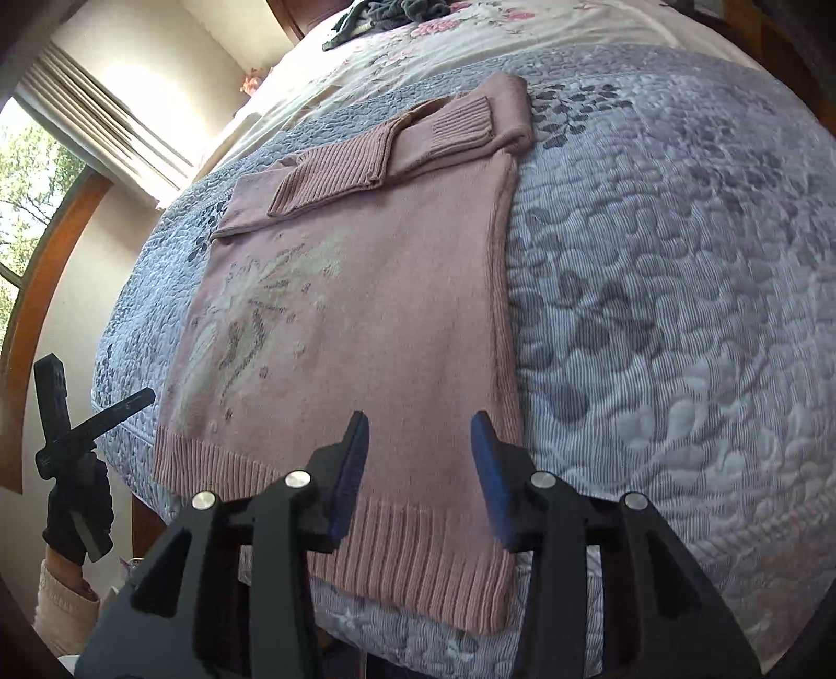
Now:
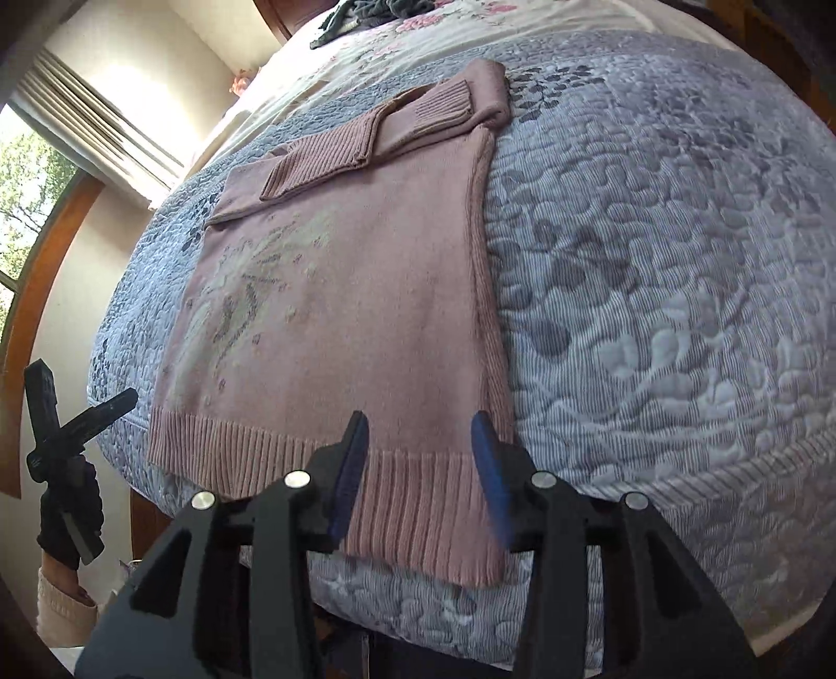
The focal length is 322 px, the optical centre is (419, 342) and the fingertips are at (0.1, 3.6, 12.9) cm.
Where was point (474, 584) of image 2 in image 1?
[478, 630]
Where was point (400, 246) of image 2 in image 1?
[415, 285]
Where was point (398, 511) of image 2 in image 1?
[408, 560]
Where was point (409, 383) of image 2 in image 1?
[422, 438]
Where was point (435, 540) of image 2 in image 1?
[442, 589]
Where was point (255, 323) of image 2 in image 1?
[262, 354]
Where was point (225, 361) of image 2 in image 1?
[232, 390]
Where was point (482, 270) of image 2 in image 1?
[503, 325]
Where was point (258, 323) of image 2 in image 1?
[265, 354]
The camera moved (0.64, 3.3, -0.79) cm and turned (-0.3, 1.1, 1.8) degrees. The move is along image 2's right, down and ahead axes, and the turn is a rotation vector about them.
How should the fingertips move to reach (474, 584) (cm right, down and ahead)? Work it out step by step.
In image 1: (478, 630)
Lens distortion: too large to triangulate
Estimated depth: about 13.5 cm
Right of the camera: about 3.0 cm
Down from the camera: about 13.0 cm
Offset = (right, down, depth) - fingertips = (3.0, 13.0, 13.5) - (0.1, 3.6, 12.9) = (2.9, 9.4, 0.6) cm
If I closed now, would that point be between the fingertips? no
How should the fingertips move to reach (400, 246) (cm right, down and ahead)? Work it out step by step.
In image 1: (415, 285)
Lens distortion: too large to triangulate
Estimated depth: about 24.3 cm
Right of the camera: about -1.5 cm
Down from the camera: about -7.5 cm
Offset = (right, down, depth) - fingertips = (-1.5, -7.5, 24.3) - (0.1, 3.6, 12.9) = (-1.6, -11.1, 11.4) cm
If I closed now, would that point be between the fingertips? no
